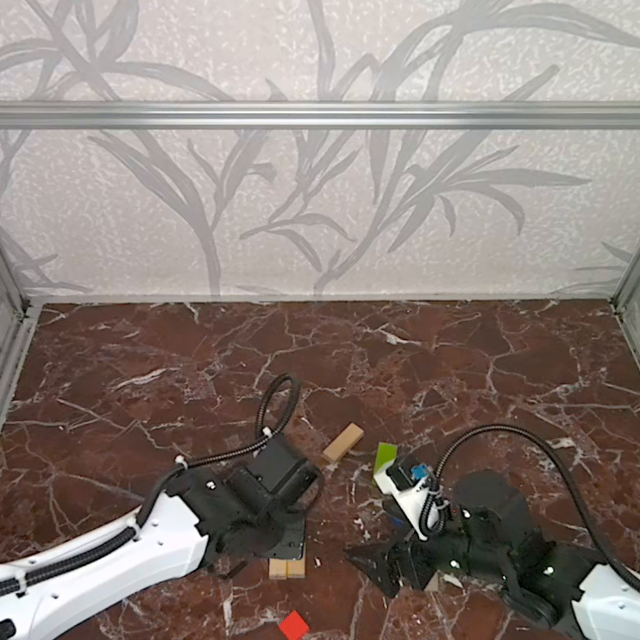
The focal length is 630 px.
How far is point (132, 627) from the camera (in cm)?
85.0
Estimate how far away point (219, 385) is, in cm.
111.8
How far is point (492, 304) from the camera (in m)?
1.242
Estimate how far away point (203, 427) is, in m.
1.061
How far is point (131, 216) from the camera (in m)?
1.136
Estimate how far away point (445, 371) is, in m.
1.136
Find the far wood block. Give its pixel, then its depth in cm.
(345, 438), 102.7 cm
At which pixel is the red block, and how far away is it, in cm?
(294, 626), 84.7 cm
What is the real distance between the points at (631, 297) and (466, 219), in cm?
38.6
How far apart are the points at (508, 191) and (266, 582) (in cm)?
76.5
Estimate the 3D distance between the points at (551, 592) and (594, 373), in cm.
63.6
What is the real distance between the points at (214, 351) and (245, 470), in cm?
54.5
